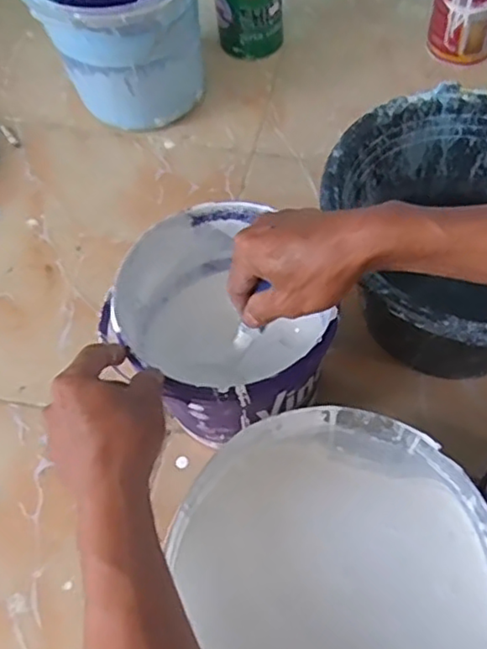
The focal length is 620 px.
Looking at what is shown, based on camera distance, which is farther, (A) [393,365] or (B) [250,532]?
(A) [393,365]

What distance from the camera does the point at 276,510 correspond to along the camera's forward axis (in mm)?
516

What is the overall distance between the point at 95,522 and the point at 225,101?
0.71 m

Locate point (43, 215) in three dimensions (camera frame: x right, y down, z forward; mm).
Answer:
(-250, -138, 815)

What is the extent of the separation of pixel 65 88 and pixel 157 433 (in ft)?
2.28

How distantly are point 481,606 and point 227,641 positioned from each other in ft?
0.64

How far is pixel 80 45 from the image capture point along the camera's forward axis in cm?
74.6

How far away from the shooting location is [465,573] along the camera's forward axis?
0.47m

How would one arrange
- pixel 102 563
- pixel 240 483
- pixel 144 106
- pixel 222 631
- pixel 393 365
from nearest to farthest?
pixel 102 563
pixel 222 631
pixel 240 483
pixel 393 365
pixel 144 106

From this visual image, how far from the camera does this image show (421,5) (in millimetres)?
967

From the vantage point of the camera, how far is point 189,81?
83.8cm

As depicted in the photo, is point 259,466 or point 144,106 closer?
point 259,466

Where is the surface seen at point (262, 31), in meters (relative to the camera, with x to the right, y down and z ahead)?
(0.030, -0.429, 0.898)

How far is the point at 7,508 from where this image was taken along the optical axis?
633mm

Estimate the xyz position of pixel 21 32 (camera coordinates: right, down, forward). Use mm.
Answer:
(-332, -445, 975)

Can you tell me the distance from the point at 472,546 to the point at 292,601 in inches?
5.83

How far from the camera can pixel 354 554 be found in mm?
499

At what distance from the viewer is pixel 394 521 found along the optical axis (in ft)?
1.65

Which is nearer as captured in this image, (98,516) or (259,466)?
(98,516)

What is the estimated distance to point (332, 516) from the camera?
0.51 metres

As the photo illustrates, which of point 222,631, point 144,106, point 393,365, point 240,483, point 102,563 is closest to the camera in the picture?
point 102,563

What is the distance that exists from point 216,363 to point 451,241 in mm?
301

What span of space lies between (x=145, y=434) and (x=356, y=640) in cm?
24.7
